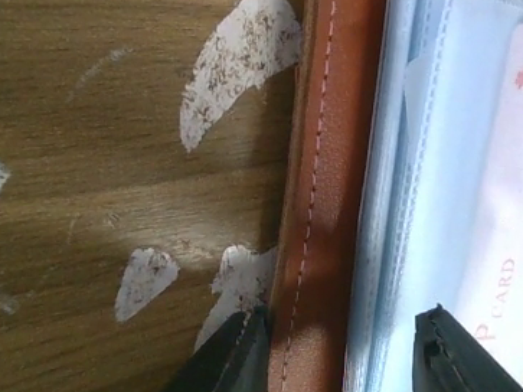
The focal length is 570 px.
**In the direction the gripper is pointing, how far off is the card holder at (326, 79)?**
1.3 centimeters

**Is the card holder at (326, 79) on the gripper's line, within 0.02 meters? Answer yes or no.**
no

